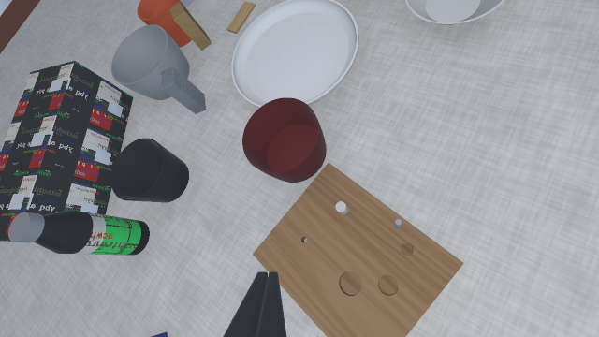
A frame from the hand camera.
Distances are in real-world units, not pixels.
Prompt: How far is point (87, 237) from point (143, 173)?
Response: roughly 4.8 in

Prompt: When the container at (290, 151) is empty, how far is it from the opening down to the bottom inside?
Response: roughly 2.3 in

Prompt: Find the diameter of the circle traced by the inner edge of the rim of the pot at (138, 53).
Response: roughly 4.2 in

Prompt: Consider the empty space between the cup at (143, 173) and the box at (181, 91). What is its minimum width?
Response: roughly 2.7 in

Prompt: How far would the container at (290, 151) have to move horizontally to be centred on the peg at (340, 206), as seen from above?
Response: roughly 4.0 in

